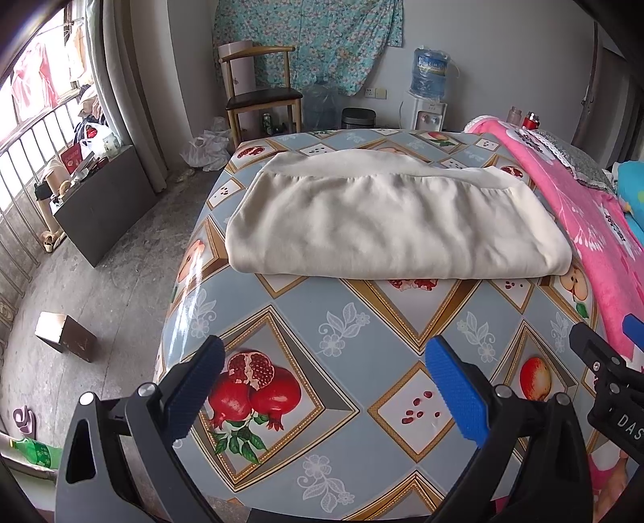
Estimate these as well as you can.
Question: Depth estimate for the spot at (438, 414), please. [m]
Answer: ~0.169 m

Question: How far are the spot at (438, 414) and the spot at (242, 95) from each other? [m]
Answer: ~1.667 m

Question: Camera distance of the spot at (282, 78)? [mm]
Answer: ~1444 mm

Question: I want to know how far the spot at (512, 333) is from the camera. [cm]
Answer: ~21.0 cm

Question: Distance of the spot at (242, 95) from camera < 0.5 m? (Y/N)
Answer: N

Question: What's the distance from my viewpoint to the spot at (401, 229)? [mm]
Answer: ~295 mm

